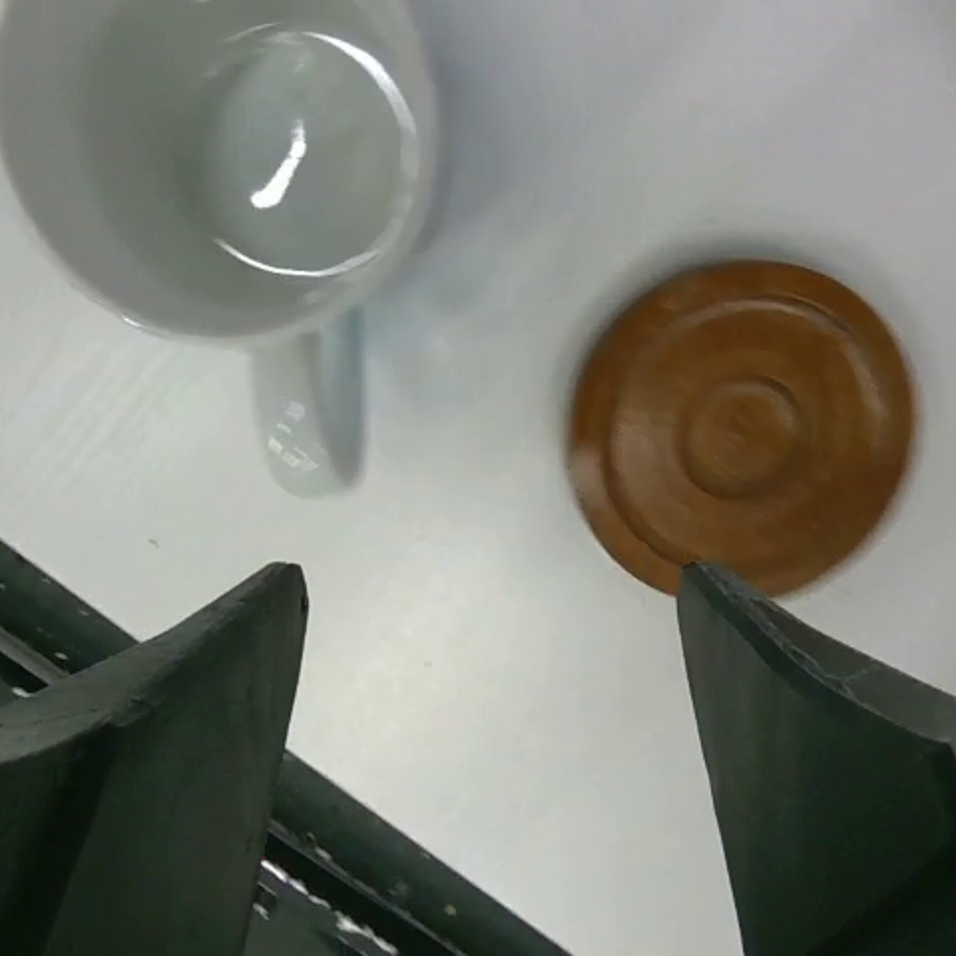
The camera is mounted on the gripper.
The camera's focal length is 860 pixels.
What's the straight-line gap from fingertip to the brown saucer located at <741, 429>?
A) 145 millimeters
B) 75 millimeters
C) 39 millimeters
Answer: A)
